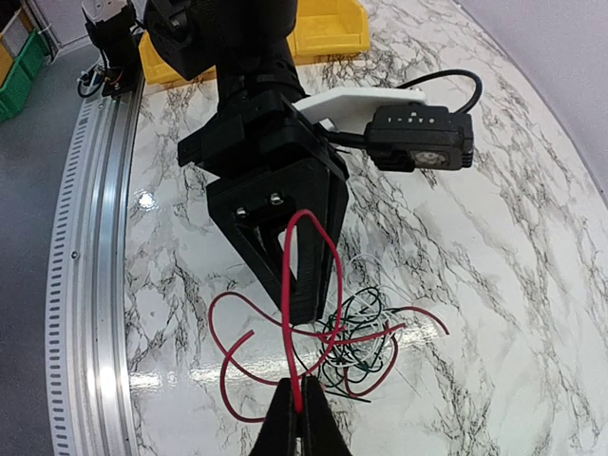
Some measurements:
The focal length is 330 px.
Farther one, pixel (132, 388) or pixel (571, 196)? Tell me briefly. Pixel (571, 196) is more distant.
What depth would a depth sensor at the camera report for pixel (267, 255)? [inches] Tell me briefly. About 6.9 in.
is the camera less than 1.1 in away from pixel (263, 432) no
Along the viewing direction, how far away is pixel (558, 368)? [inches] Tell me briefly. Somewhere near 10.7 in.
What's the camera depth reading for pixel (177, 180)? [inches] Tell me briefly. Roughly 15.6 in from the viewpoint.
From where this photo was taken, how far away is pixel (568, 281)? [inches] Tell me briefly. Around 12.5 in.
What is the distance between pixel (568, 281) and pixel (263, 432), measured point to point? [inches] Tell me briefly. I'd say 17.3 in.
